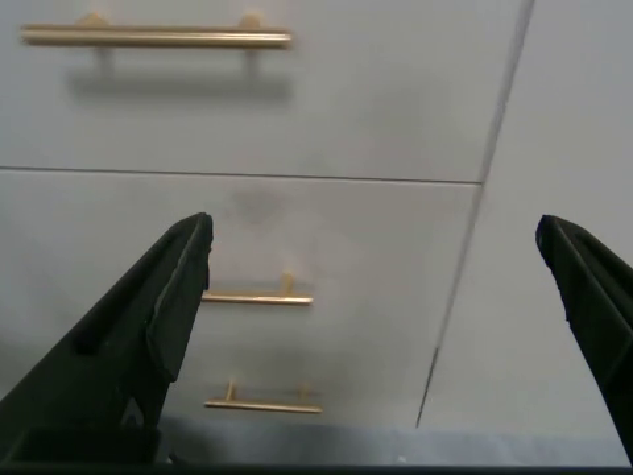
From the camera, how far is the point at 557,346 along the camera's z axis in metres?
0.499

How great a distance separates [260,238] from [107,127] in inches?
5.72

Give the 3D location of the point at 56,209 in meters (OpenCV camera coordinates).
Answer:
(-0.218, -0.024, 0.379)

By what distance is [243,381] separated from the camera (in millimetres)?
608

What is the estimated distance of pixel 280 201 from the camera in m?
0.356

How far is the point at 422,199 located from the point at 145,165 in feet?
0.708

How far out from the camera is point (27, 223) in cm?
39.5

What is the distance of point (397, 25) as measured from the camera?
25.1 cm

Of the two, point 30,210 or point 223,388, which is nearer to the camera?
point 30,210

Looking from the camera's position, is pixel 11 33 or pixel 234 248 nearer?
pixel 11 33

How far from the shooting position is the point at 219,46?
24.6cm

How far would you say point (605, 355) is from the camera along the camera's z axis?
88 mm

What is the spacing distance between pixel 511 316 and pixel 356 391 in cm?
25.6

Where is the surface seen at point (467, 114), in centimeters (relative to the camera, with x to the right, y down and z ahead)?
(10.3, -8.4, 28.9)

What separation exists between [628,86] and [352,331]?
1.141ft

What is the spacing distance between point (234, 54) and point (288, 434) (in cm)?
61.7

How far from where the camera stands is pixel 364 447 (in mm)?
679

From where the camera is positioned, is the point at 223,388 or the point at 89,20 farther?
the point at 223,388

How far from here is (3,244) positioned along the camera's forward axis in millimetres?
420

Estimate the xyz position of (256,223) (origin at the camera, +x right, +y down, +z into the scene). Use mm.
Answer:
(-51, -12, 375)

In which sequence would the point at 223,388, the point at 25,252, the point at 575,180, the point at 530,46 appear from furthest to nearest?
1. the point at 223,388
2. the point at 25,252
3. the point at 575,180
4. the point at 530,46

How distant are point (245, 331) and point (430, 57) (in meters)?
0.362

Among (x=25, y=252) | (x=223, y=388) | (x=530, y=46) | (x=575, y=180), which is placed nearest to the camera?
(x=530, y=46)
